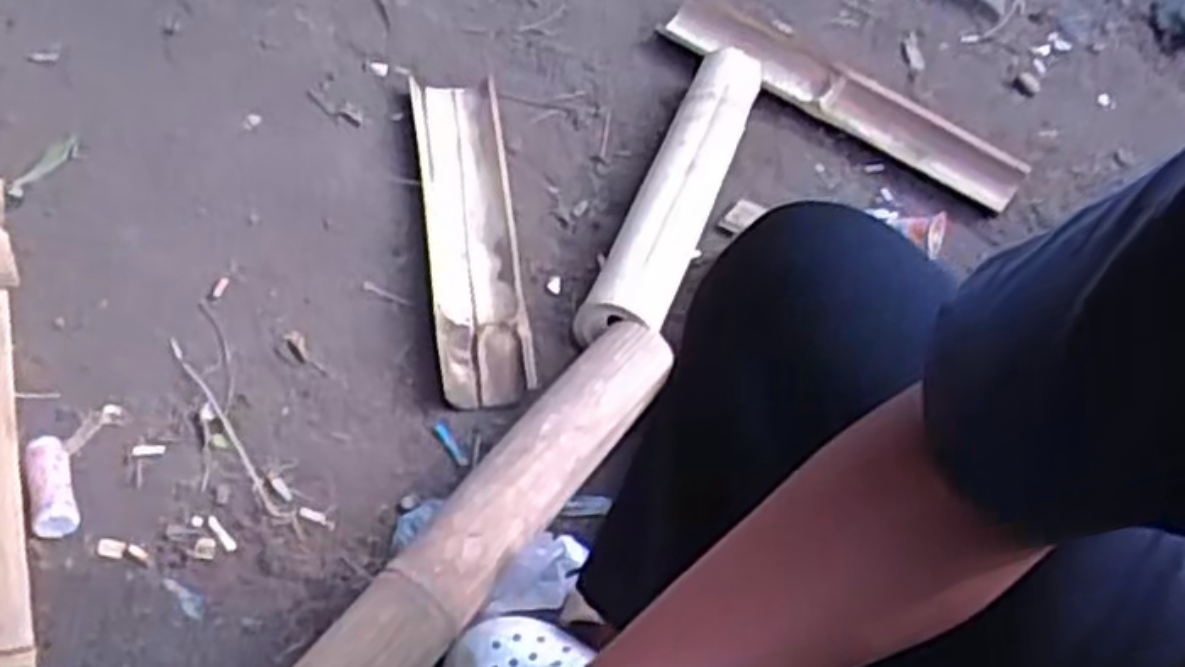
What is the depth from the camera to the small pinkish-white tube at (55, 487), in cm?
98.8
